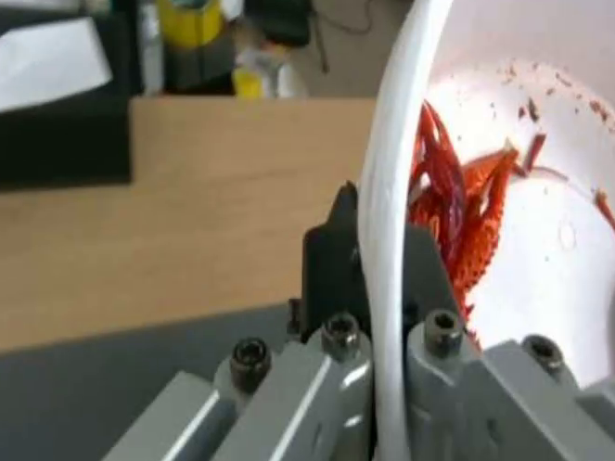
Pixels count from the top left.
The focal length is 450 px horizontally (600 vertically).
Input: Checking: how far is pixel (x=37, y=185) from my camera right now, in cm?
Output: Approximately 48.4 cm.
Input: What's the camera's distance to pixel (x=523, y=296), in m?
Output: Approximately 0.198 m.
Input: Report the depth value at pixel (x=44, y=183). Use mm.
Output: It's 484 mm away.
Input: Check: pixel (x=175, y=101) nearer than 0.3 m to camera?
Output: Nope.
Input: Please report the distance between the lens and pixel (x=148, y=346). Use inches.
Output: Approximately 17.2 in.
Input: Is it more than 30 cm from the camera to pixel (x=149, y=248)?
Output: Yep.
